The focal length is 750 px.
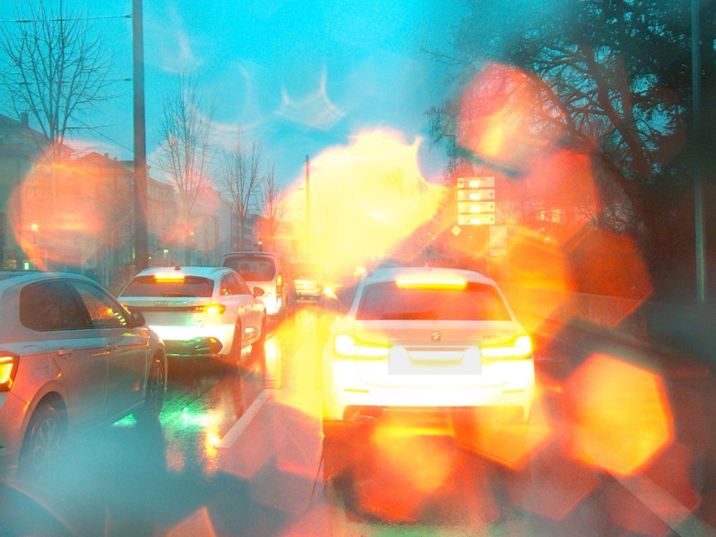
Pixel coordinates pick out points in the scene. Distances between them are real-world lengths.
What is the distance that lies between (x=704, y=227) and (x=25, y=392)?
10.7m

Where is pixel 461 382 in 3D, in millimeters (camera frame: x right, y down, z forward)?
(807, 850, 5849)

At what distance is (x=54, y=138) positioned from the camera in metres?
14.2

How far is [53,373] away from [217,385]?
5.70 metres

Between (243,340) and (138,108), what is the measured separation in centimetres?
1031

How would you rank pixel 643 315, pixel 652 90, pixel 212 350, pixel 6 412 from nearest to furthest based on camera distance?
pixel 6 412 → pixel 212 350 → pixel 643 315 → pixel 652 90

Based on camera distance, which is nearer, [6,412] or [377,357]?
[6,412]

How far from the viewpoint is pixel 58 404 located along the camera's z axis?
195 inches

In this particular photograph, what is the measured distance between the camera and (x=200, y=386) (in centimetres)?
1054

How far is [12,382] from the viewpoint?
466cm

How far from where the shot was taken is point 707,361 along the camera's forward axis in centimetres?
1042

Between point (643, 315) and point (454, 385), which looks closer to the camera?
point (454, 385)

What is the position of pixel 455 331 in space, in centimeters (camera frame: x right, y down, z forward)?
(76, 47, 586)

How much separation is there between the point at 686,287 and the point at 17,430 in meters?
13.5

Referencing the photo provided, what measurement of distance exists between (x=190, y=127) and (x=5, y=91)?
1068cm

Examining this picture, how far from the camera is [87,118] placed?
14.5 m

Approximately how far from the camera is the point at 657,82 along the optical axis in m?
14.2

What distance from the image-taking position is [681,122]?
1501 centimetres

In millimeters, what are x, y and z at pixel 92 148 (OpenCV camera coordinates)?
(-4861, -2100, 14056)

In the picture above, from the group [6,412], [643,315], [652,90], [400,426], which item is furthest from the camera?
[652,90]

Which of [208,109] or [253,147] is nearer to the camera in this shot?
[208,109]

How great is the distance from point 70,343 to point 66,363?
6.0 inches

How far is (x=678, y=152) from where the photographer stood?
14.4 m
